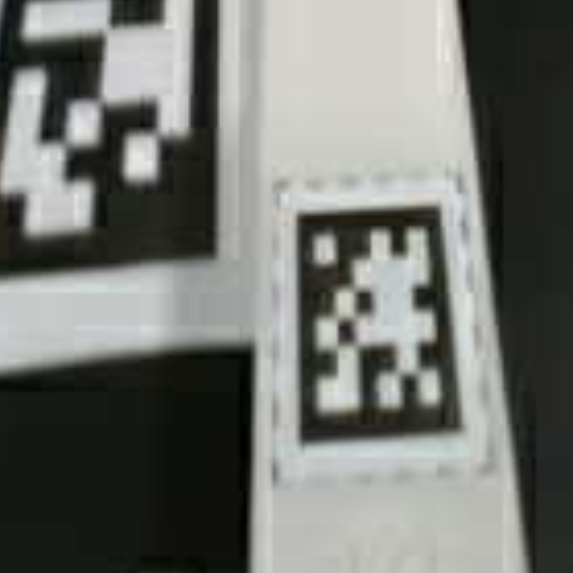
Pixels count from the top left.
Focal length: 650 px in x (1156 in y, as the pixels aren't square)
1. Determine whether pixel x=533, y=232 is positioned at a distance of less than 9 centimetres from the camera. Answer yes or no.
No.
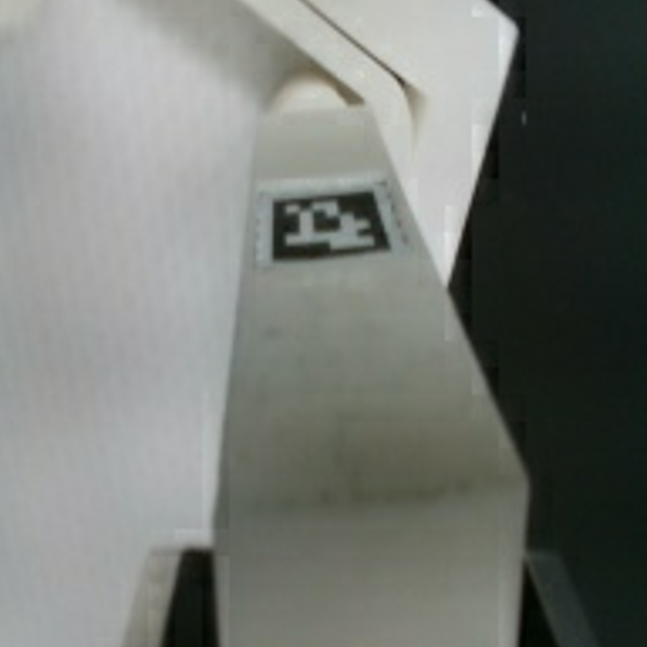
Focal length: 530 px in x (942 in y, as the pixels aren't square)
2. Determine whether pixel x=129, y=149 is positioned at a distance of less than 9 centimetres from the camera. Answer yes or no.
No.
